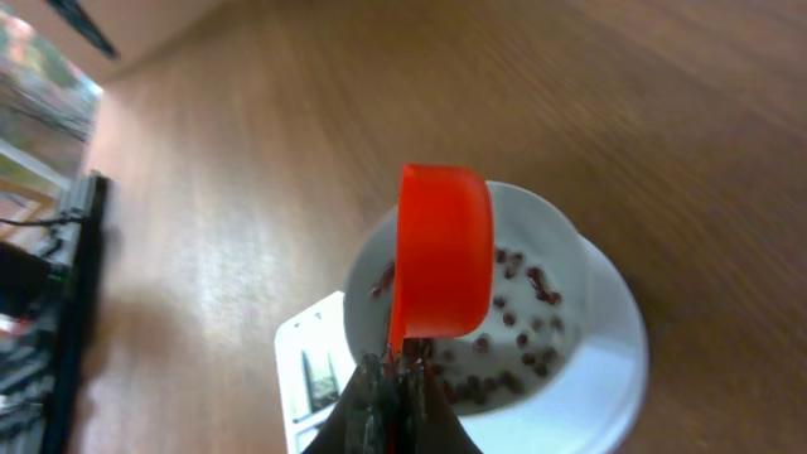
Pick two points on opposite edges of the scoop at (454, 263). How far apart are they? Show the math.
Actual span ≈ 2.3 cm
Endpoints: (397, 259), (492, 266)
Span in pixels = √((492 - 397)² + (266 - 259)²) = 95 px
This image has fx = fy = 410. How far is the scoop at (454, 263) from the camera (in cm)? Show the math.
Distance = focal length · actual span / span in pixels = 410 · 2.3 / 95 = 9.9 cm
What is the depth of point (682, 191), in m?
0.27
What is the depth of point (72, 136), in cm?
225.2
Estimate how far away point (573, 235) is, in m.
0.18
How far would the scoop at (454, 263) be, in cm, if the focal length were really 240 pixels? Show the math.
Distance = focal length · actual span / span in pixels = 240 · 2.3 / 95 = 5.8 cm
